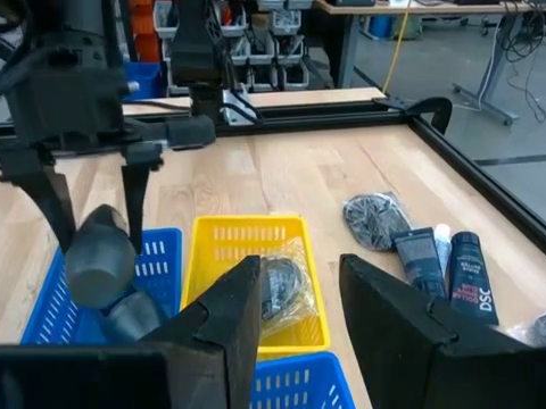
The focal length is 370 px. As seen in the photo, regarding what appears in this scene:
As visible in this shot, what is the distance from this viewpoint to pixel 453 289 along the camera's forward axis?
37.1cm

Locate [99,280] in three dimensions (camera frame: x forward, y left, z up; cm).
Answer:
(22.8, 10.9, -4.8)

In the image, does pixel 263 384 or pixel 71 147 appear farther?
pixel 263 384

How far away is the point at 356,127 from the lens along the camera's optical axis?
67.5cm

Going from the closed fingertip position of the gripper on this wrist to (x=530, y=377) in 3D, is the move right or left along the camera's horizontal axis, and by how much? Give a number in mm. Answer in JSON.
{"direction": "right", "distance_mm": 20}

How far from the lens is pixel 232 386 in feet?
0.204

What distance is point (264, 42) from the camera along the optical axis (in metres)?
2.164

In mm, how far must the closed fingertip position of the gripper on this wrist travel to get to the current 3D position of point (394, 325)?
42

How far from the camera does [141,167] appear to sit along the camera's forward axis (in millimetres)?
249

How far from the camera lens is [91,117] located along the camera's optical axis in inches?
7.96

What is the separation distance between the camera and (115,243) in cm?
24.2

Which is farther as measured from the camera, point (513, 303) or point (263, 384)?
point (513, 303)

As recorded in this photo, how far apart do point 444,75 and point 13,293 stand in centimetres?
394.1

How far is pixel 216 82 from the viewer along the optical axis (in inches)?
23.04

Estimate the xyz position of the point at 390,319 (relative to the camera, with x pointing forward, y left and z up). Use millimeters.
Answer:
(73, -23, -23)

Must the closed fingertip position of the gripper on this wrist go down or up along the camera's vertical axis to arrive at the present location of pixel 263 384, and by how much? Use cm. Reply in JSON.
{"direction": "down", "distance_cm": 10.4}

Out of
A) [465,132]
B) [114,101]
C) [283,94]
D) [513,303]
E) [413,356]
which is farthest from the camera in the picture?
[465,132]

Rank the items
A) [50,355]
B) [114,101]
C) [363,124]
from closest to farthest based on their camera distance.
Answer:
[50,355]
[114,101]
[363,124]

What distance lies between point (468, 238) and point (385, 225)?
0.288ft

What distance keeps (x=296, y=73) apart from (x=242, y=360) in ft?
7.948

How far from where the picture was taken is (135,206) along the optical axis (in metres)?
0.263

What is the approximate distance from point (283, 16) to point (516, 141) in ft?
5.919

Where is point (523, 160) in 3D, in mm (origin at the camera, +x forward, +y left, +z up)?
(2360, -1587, 277)

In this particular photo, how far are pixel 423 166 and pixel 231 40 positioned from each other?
1.809m

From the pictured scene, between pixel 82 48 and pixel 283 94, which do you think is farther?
pixel 283 94

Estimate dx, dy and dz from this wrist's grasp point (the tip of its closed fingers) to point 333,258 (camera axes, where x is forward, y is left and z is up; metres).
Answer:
(0.305, -0.060, -0.041)

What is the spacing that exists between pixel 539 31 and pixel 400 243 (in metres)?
3.018
